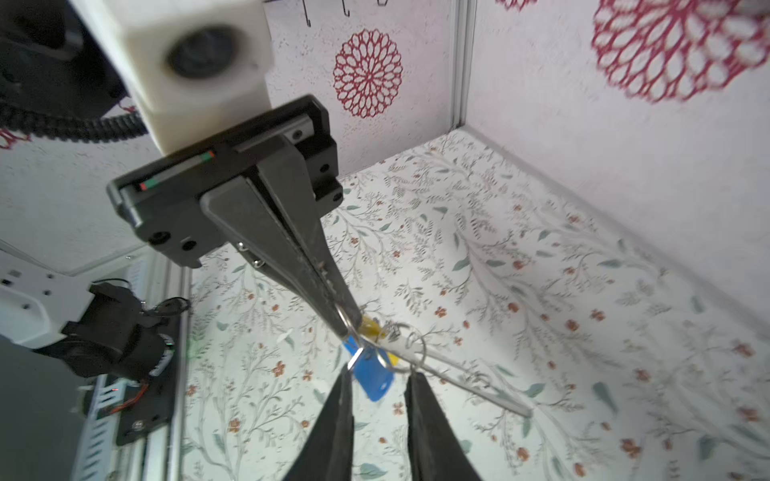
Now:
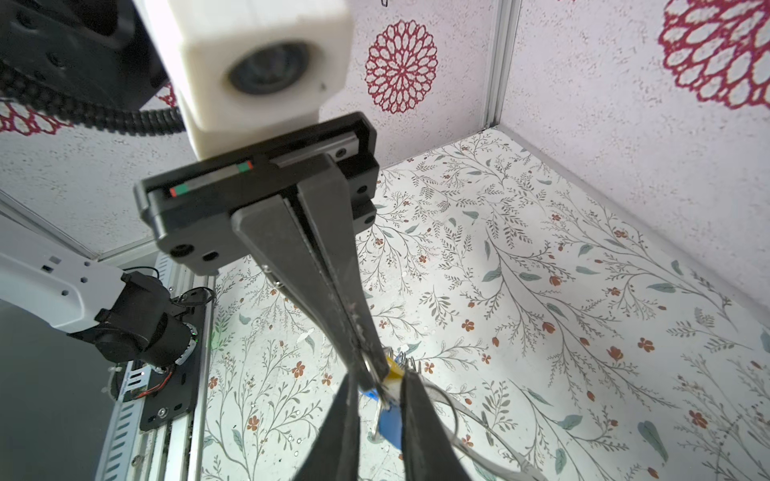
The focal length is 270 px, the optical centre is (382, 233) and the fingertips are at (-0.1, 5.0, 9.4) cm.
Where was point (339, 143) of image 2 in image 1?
[293, 125]
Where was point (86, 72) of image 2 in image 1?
[41, 86]
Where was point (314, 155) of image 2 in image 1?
[270, 137]
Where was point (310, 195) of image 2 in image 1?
[269, 172]
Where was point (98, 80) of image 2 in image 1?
[54, 93]
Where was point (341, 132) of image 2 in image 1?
[294, 115]
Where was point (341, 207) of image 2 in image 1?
[301, 179]
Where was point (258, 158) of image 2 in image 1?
[219, 147]
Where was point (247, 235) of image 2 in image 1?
[216, 214]
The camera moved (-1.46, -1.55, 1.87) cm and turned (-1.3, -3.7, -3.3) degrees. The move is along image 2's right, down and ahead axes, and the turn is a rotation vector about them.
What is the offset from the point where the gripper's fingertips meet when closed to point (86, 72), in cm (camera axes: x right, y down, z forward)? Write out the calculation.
In image 1: (41, 86)
Lens distortion: small, but non-square pixels can throw off triangulation
Depth ≈ 12.6 cm
Right of the camera ≈ -13.9 cm
Down from the camera ≈ -7.1 cm
From the fingertips = (right, down, depth) - fingertips = (-13.9, -7.1, 12.6) - (-0.1, 5.0, 9.4) = (-13.8, -12.1, 3.2) cm
Is that point where the fingertips would close? no
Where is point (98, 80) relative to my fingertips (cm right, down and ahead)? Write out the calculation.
In image 1: (54, 93)
Lens distortion: small
With the camera's turn undone = (54, 93) rotated by (1.3, 3.7, 3.3) degrees = (98, 78)
Parallax in y = 78 - 80 = -2 px, too small to triangulate
Depth ≈ 13.0 cm
Right of the camera ≈ -13.8 cm
Down from the camera ≈ -6.9 cm
From the fingertips = (right, down, depth) - fingertips = (-13.8, -6.9, 13.0) - (-0.1, 5.0, 9.4) = (-13.7, -11.9, 3.6) cm
Is that point where the fingertips would close? no
